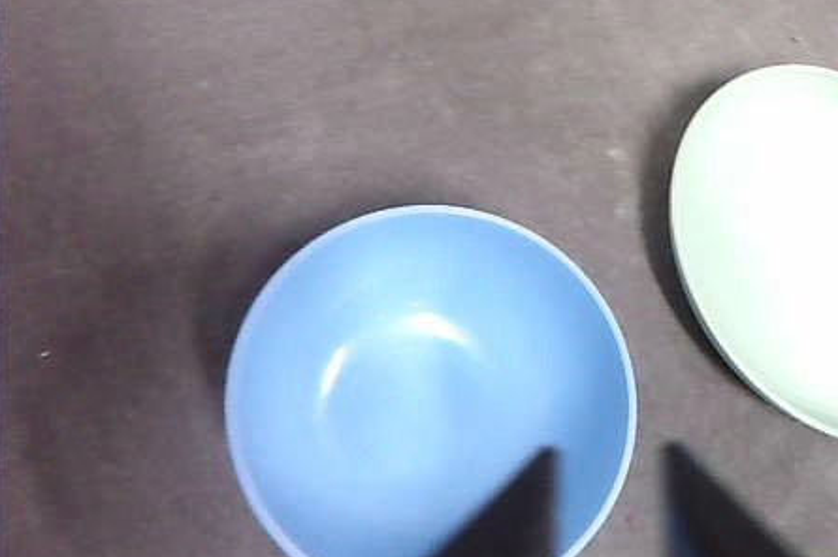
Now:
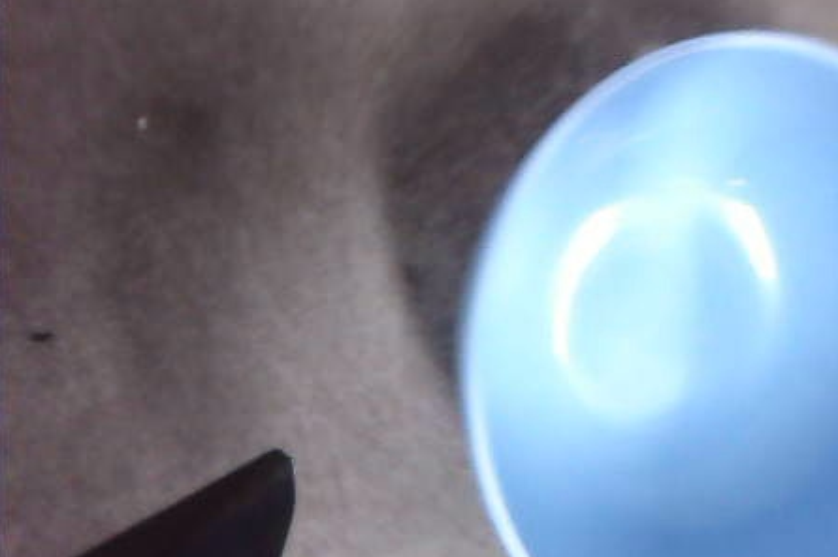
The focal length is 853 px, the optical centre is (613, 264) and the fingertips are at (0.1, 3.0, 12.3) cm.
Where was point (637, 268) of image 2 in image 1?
[378, 377]
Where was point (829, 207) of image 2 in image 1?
[510, 311]
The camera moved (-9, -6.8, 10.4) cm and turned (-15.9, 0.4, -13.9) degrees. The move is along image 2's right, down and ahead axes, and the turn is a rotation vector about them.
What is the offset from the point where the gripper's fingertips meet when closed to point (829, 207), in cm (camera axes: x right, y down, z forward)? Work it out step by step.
Same point in image 1: (510, 311)
Lens distortion: small
Without the rotation = (510, 311) rotated by (15.9, -0.4, 13.9) degrees = (522, 45)
Disparity in x = 522 - 829 = -307 px
Pixels from centre = 522 - 613 = -91 px
Depth = (focal length · move right - pixels from centre · move ahead) / disparity = (853 · (-9) - (-91) · 10.4) / (-307) = (-7677 - (-946.4)) / (-307) = -6730.6 / (-307) = 21.9 cm
Right of the camera = (x - centre x) · depth / focal length = (829 - 613) · 21.9 / 853 = 5.5 cm
Down from the camera = (y - centre y) · depth / focal length = (207 - 264) · 21.9 / 853 = -1.5 cm
Offset = (right, down, depth) - fingertips = (5.5, -1.5, 21.9) - (0.1, 3.0, 12.3) = (5.4, -4.5, 9.6) cm
Would the fingertips close on that exact spot? no
